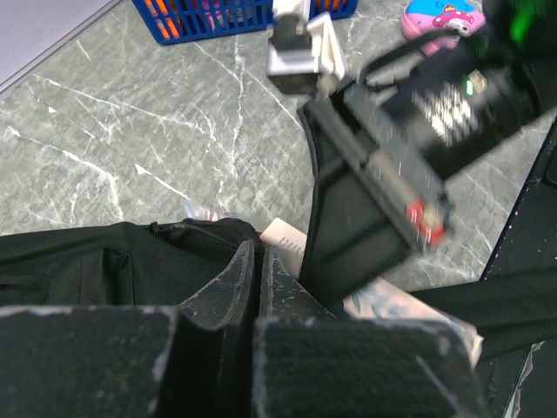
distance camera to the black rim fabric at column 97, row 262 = 35.6cm
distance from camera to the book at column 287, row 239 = 38.8cm
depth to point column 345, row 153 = 17.3cm
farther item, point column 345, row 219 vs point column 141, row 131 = point column 141, row 131
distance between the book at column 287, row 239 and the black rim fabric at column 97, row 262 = 20.5cm
